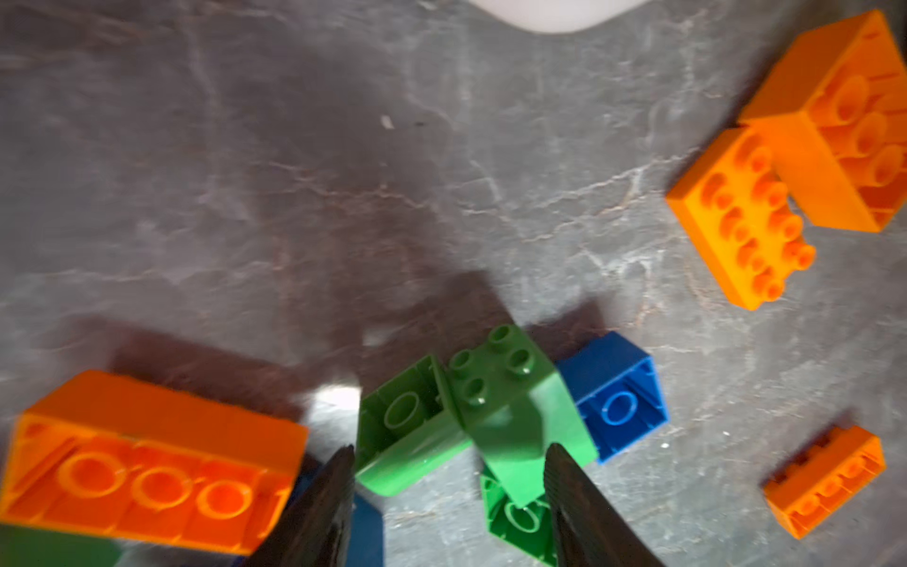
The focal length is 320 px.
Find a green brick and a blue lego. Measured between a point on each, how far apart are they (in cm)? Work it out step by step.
Green brick: pixel (411, 438), depth ≈ 9.1 cm
Blue lego: pixel (609, 374), depth ≈ 11.2 cm
Difference in the image plane ≈ 6.8 cm
Depth difference = 11.2 - 9.1 = 2.1 cm
Total distance = sqrt(difference in the image plane^2 + depth difference^2) = sqrt(6.8^2 + 2.1^2) = 7.1 cm
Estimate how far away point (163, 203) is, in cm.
8.8
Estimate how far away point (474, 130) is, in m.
0.10
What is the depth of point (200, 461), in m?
0.09
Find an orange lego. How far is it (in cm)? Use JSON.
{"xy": [133, 459], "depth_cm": 8.6}
